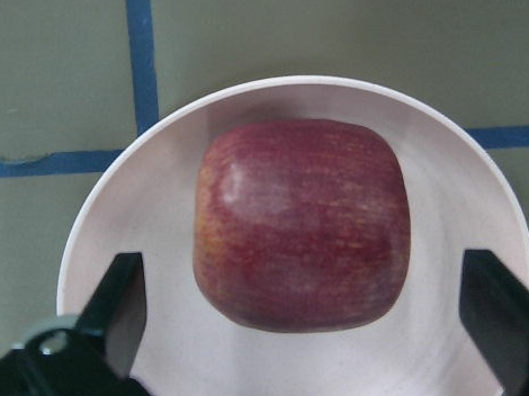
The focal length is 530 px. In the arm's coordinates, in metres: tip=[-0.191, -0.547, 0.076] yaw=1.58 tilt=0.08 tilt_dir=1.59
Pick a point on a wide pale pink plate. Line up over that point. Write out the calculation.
Wide pale pink plate: pixel (413, 360)
Where the gripper would land: (301, 266)
Gap right in the image ≈ 0.062 m
Gap up in the image ≈ -0.085 m
Image right, in the arm's axes = (cos(yaw), sin(yaw)) = (cos(1.58), sin(1.58)) = (-0.009, 1.000)
Image up, in the arm's axes = (-sin(yaw), cos(yaw)) = (-1.000, -0.009)
Move = gap right * image right + gap up * image up = 0.062 * (-0.009, 1.000) + (-0.085) * (-1.000, -0.009) = (0.084, 0.063) m
Goal = tip + move = (-0.191, -0.547) + (0.084, 0.063) = (-0.107, -0.484) m
Distance to move = sqrt(0.084^2 + 0.063^2) = 0.105 m
Lined up before moving (within 0.02 m)? 0.105 >= 0.02, so no
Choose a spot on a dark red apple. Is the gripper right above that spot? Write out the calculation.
Dark red apple: pixel (303, 222)
Where the gripper would land: (301, 266)
Gap right in the image ≈ 0.000 m
Gap up in the image ≈ 0.015 m
Image right, in the arm's axes = (cos(yaw), sin(yaw)) = (cos(1.58), sin(1.58)) = (-0.009, 1.000)
Image up, in the arm's axes = (-sin(yaw), cos(yaw)) = (-1.000, -0.009)
Move = gap right * image right + gap up * image up = 0.000 * (-0.009, 1.000) + 0.015 * (-1.000, -0.009) = (-0.015, 0.000) m
Goal = tip + move = (-0.191, -0.547) + (-0.015, 0.000) = (-0.206, -0.547) m
Distance to move = sqrt((-0.015)^2 + 0.000^2) = 0.015 m
Lined up (within 0.02 m)? 0.015 < 0.02, so yes
